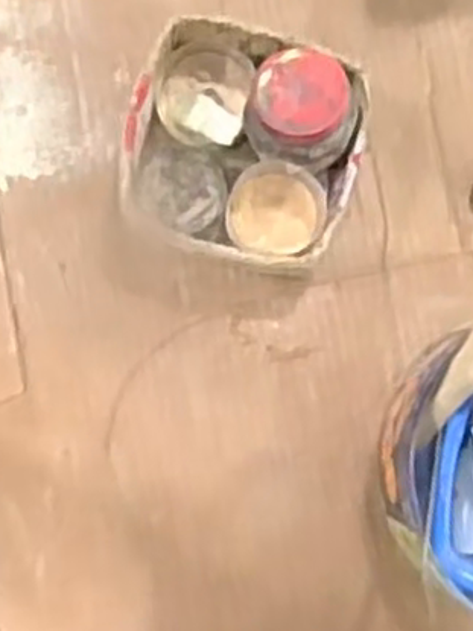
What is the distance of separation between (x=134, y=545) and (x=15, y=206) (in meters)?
0.22

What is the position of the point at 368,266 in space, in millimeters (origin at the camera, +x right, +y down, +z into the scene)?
(84, -31, 642)

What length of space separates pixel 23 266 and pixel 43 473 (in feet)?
0.42

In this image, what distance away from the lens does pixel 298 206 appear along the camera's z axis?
0.60m

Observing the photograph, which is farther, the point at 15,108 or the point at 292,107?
the point at 15,108

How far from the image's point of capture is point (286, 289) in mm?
638

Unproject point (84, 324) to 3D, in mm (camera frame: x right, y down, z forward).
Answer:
(-95, 5, 631)

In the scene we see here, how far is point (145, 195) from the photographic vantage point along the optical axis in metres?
0.61

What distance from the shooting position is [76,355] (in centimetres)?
63.0

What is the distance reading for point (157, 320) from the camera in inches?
24.93

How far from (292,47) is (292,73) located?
2.1cm

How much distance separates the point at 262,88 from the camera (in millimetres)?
554

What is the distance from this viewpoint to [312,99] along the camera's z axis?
1.798 feet

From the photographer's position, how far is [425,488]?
0.57 meters

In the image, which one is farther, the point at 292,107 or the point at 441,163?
the point at 441,163

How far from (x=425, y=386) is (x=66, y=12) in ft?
1.08

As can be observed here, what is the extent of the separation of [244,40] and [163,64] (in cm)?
5.3

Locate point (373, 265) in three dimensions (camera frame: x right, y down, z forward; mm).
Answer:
(87, -32, 642)

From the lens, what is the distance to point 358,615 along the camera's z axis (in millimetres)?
624

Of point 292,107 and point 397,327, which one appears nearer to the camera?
point 292,107

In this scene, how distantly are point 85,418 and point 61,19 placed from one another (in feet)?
0.84
